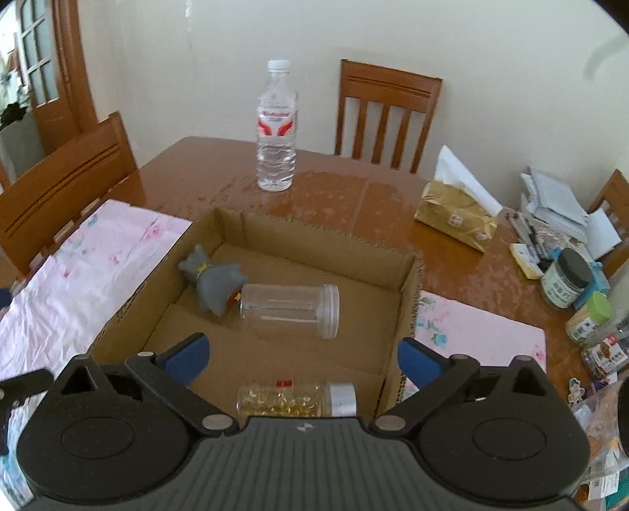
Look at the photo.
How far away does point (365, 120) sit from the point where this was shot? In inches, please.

about 40.4 inches

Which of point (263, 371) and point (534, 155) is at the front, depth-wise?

point (263, 371)

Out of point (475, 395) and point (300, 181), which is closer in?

point (475, 395)

